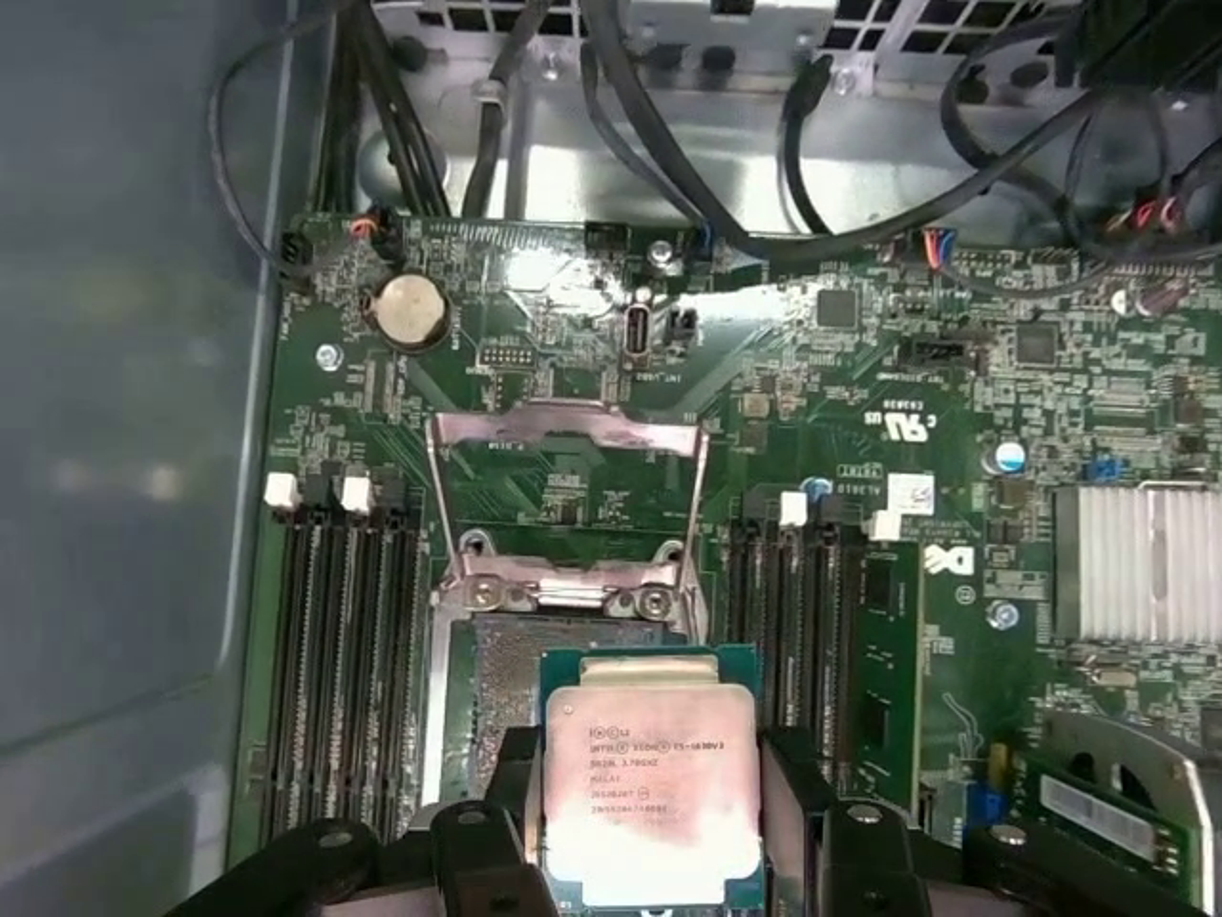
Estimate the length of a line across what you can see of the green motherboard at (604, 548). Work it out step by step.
Actual size ≈ 22.6 cm
Endpoints: (261, 537), (1055, 564)
Size in pixels = √((1055 - 261)² + (564 - 537)²) = 794 px
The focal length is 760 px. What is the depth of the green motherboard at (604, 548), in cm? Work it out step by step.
Distance = focal length × actual size / size in pixels = 760 × 22.6 / 794 = 21.6 cm
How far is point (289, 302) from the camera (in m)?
0.223
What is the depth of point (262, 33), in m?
0.207
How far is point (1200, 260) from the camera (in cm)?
22.0
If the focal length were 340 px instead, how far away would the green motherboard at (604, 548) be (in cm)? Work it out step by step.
Distance = focal length × actual size / size in pixels = 340 × 22.6 / 794 = 9.7 cm
